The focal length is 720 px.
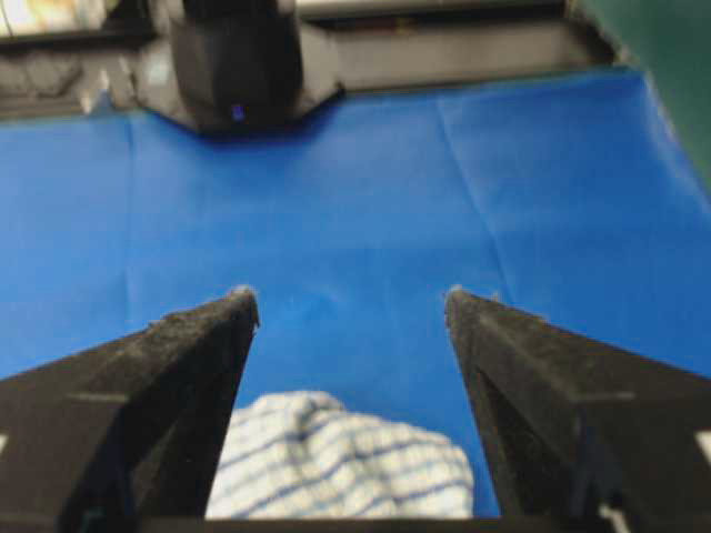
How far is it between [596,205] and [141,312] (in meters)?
0.366

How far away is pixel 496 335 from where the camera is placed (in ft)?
0.395

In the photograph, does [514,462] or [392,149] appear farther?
[392,149]

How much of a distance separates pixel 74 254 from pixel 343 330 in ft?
0.721

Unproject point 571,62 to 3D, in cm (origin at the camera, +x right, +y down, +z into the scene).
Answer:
(23.1, -22.6, 75.7)

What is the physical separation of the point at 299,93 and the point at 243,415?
0.351m

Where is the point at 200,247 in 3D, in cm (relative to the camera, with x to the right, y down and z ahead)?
(-11.6, -2.4, 55.7)

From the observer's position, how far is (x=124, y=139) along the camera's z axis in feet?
2.146

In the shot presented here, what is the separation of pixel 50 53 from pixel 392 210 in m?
0.440

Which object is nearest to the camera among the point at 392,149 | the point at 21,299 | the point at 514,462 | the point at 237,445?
the point at 514,462

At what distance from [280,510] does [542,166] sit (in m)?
0.391

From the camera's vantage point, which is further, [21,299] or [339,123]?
[339,123]

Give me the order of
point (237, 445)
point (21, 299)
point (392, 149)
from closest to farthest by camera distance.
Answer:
point (237, 445), point (21, 299), point (392, 149)

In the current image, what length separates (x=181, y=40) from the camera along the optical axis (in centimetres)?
63.1

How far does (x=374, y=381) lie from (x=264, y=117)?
0.294 metres

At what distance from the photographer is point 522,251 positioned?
0.553 m

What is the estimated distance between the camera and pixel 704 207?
1.927 feet

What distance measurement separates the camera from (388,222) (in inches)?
22.69

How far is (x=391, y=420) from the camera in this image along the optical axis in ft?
1.460

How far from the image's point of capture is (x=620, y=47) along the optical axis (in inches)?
30.05

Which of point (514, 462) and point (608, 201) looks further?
point (608, 201)

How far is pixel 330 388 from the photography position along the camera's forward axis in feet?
1.518

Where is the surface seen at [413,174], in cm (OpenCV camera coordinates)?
(5.4, -8.8, 61.9)
